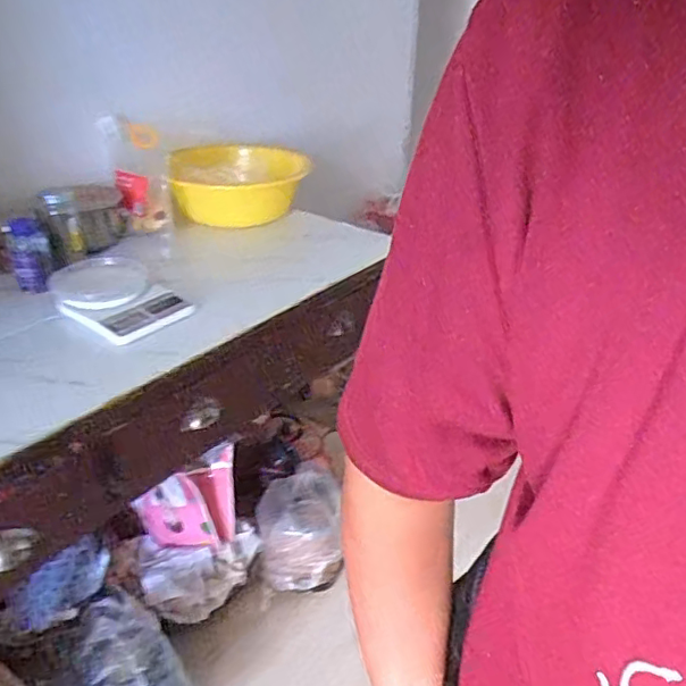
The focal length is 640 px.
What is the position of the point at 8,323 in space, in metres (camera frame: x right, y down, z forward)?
(-0.528, -0.031, 0.986)

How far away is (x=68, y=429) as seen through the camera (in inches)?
31.96

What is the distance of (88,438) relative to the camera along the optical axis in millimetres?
841

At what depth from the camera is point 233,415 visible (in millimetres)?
1052

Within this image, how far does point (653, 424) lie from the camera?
16.1cm

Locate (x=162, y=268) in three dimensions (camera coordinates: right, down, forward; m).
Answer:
(-0.348, -0.143, 1.219)

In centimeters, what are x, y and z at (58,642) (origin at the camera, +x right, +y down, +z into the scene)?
(-54.5, 57.3, 119.3)

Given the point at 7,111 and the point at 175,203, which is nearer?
the point at 7,111

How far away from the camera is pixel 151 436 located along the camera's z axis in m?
0.93

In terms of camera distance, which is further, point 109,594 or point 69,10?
point 109,594

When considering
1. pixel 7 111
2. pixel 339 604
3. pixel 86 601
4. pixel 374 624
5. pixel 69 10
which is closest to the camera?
pixel 374 624

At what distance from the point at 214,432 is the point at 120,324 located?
0.23m

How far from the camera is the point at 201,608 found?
1329 mm

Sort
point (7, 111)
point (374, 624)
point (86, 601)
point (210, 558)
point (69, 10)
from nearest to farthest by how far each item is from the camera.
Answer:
point (374, 624) → point (69, 10) → point (7, 111) → point (86, 601) → point (210, 558)

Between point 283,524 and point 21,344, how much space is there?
753 millimetres

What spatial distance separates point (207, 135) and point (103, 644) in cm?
109.2

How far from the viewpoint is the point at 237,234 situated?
4.509 ft

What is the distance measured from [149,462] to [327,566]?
696 millimetres

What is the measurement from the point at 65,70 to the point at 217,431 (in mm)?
622

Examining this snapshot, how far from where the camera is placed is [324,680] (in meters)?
1.40

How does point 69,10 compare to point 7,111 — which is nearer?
point 69,10

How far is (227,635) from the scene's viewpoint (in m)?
1.42

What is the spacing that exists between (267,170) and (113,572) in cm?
94.3
